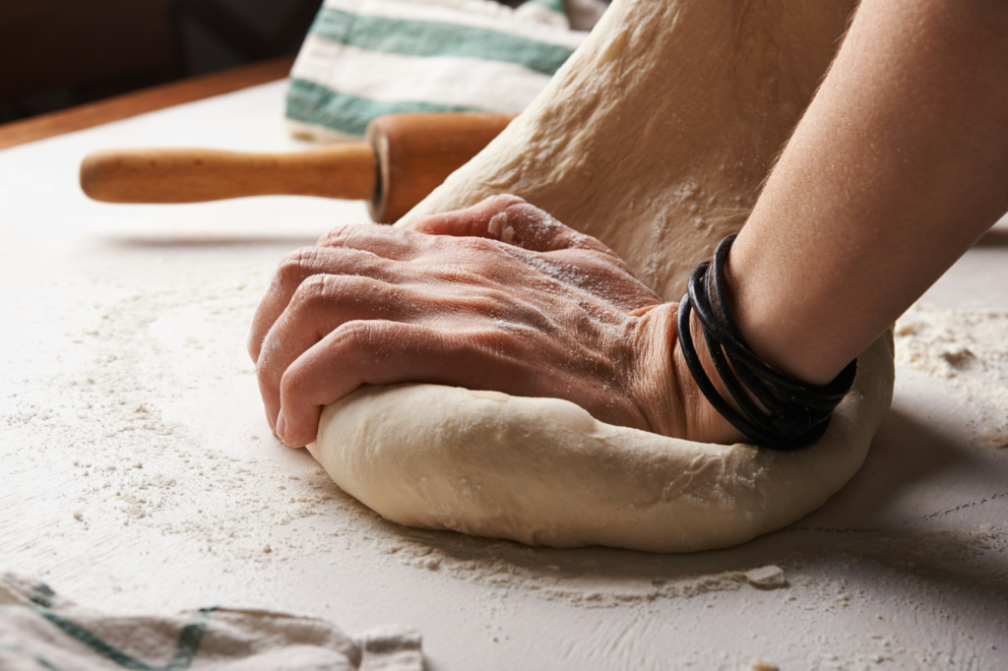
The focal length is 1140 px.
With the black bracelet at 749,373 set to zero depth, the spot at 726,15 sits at 106 millimetres.
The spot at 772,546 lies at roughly 322 millimetres from the camera.
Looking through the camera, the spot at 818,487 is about 332 millimetres away.
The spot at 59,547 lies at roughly 306 millimetres from the camera.
